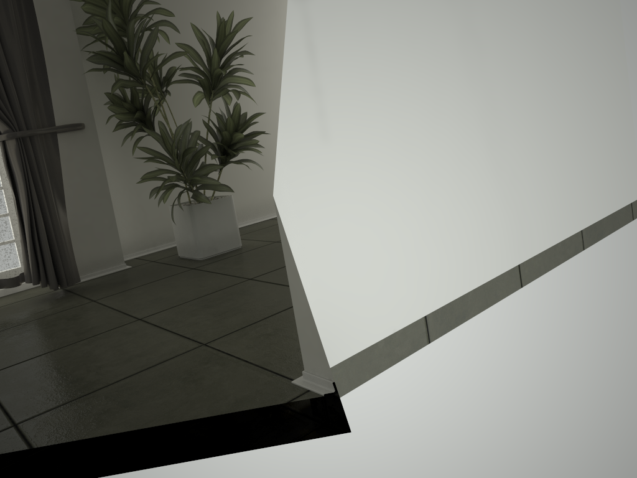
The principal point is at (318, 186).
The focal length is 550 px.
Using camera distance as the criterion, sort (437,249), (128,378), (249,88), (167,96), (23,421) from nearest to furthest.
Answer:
(23,421)
(128,378)
(437,249)
(167,96)
(249,88)

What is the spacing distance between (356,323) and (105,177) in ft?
8.08

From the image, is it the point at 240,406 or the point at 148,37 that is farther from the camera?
the point at 148,37

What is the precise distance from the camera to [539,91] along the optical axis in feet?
7.93

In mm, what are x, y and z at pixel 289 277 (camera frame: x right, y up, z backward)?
(-79, -246, -1501)

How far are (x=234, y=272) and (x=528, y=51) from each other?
1.82 meters

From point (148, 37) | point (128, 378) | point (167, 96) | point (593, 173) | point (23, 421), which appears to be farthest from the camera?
point (167, 96)

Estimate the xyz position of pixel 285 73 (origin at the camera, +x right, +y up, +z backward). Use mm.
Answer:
(-91, 316, -1525)

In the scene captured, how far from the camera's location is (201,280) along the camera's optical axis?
293cm

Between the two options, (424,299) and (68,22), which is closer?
(424,299)

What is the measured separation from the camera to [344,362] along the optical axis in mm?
1634

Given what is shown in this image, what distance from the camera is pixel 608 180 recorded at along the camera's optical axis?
9.35ft

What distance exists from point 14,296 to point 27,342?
115 centimetres

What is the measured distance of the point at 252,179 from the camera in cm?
465

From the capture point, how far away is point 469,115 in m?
2.08

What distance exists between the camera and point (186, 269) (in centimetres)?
326

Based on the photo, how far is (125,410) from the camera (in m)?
1.55

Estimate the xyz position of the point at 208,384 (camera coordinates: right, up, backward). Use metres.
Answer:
(-0.32, -0.58, -1.62)

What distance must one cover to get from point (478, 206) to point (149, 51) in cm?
226

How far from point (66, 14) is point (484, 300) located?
300 cm

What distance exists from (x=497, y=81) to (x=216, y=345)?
1.49 m

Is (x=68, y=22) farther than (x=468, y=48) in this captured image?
Yes

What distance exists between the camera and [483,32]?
215cm
